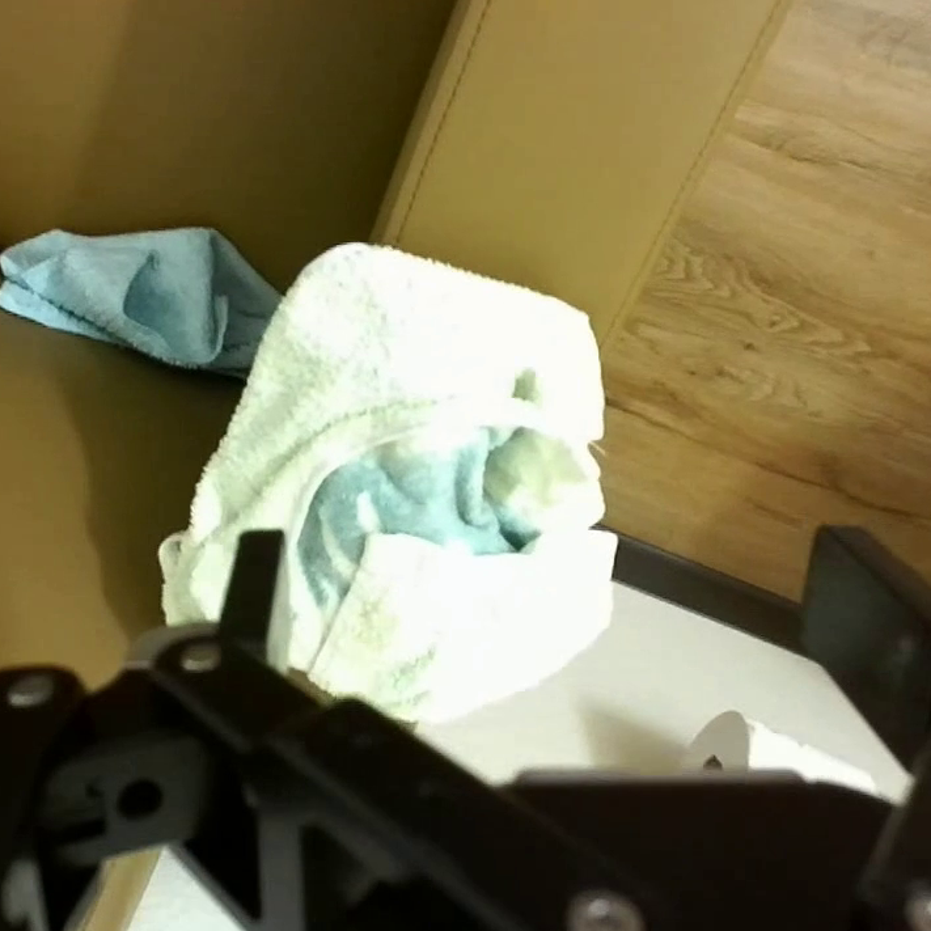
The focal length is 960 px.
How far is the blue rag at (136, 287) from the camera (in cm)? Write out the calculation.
Physical span ≈ 7.9 cm
Endpoints: (119, 344), (154, 230)
Span in pixels = √((154 - 119)² + (344 - 230)²) = 119 px
Distance = focal length × physical span / span in pixels = 960 × 7.9 / 119 = 63.7 cm
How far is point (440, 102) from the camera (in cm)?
33.7
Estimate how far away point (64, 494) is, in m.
0.49
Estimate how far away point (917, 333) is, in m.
1.08
